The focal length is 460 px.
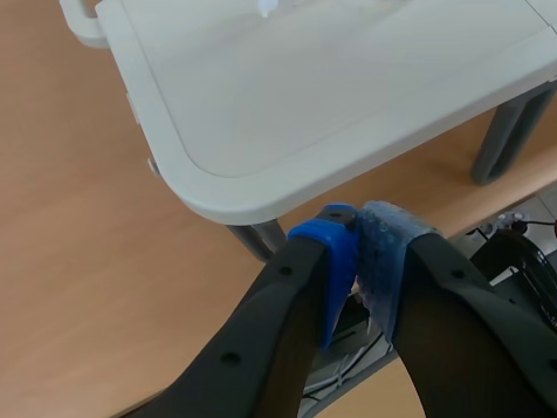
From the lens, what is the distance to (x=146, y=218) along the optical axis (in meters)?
0.562

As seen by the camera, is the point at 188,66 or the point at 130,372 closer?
the point at 188,66

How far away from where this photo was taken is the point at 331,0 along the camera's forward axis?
33.3 cm

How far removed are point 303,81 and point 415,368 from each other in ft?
0.807

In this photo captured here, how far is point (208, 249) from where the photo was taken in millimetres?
531

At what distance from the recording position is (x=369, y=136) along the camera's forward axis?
11.38 inches

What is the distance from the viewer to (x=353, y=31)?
319mm

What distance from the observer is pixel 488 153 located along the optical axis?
0.415 m

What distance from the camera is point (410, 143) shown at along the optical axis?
0.966ft

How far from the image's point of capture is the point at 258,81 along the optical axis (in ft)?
1.049

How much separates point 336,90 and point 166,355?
348 millimetres

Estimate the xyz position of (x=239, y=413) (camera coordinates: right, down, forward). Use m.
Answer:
(-0.005, 0.027, 0.061)

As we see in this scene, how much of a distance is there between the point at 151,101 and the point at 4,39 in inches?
20.99

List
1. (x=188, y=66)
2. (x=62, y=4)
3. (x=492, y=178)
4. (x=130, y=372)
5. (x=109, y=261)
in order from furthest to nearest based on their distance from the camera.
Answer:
(x=109, y=261) > (x=130, y=372) > (x=492, y=178) > (x=62, y=4) > (x=188, y=66)

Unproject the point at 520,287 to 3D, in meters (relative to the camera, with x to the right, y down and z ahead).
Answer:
(0.240, 0.078, 0.436)

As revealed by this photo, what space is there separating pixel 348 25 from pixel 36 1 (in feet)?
2.005

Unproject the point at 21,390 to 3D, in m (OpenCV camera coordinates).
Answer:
(-0.282, 0.200, 0.527)

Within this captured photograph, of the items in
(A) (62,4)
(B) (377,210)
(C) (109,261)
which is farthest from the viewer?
(C) (109,261)

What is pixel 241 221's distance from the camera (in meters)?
0.306

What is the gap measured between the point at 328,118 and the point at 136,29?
0.551ft

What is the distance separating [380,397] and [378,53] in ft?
1.005

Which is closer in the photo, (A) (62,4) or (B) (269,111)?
(B) (269,111)

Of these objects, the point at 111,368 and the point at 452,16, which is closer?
the point at 452,16
